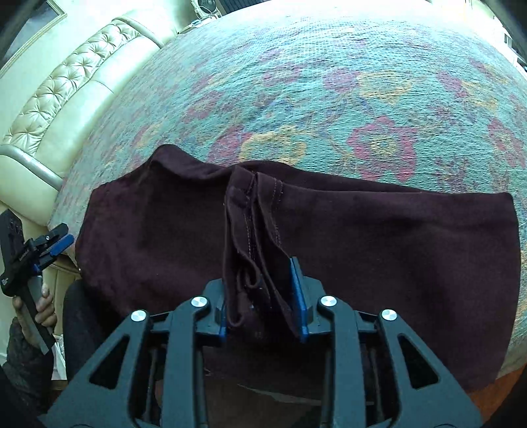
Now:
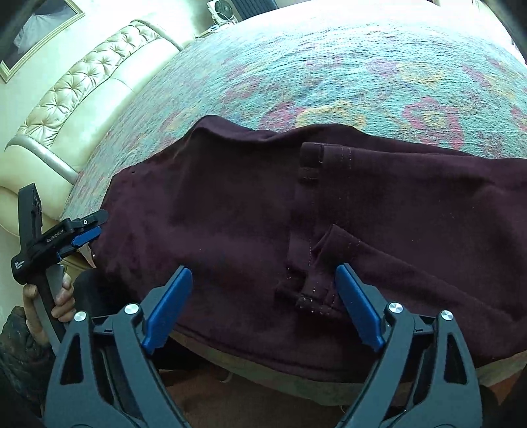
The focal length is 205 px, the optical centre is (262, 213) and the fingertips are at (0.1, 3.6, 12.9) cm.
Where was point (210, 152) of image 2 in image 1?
[163, 186]
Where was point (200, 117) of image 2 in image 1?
[163, 137]
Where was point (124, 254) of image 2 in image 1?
[103, 273]
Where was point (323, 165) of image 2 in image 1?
[245, 209]
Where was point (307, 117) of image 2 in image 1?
[250, 145]
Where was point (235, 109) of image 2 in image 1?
[192, 131]
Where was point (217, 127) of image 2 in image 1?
[171, 159]
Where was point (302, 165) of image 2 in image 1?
[229, 205]
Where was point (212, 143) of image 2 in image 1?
[166, 176]
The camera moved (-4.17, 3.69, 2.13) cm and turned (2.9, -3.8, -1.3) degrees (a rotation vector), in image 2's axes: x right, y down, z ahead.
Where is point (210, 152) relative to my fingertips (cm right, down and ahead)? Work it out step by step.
In image 1: (163, 186)
Lens distortion: small
Without the rotation = (163, 186) rotated by (-2.9, 3.8, 1.3) degrees = (180, 195)
Disparity in y = 195 - 152 = 43 px
Pixels from centre = 195 - 213 = -18 px
Depth = (focal length * move down - pixels from centre * move ahead) / disparity = (205 * 3.69 - (-18) * 2.13) / 43 = (756.45 - (-38.34)) / 43 = 794.79 / 43 = 18.5 cm
Right of the camera ≈ -5.0 cm
Down from the camera ≈ -5.8 cm
Offset = (right, down, depth) - fingertips = (-5.0, -5.8, 18.5) - (0.1, 3.6, 12.9) = (-5.1, -9.4, 5.6) cm
If I closed now, would that point be between the fingertips? no
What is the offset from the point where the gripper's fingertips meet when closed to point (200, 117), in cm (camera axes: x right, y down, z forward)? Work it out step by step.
In image 1: (163, 137)
Lens distortion: large, but it has little effect on this depth
Without the rotation = (163, 137) rotated by (-2.9, 3.8, 1.3) degrees = (182, 149)
Disparity in y = 149 - 117 = 32 px
Pixels from centre = 149 - 213 = -64 px
Depth = (focal length * move down - pixels from centre * move ahead) / disparity = (205 * 3.69 - (-64) * 2.13) / 32 = (756.45 - (-136.32)) / 32 = 892.77 / 32 = 27.9 cm
Right of the camera ≈ -9.6 cm
Down from the camera ≈ -14.8 cm
Offset = (right, down, depth) - fingertips = (-9.6, -14.8, 27.9) - (0.1, 3.6, 12.9) = (-9.7, -18.4, 15.0) cm
If I closed now, would that point be between the fingertips? no
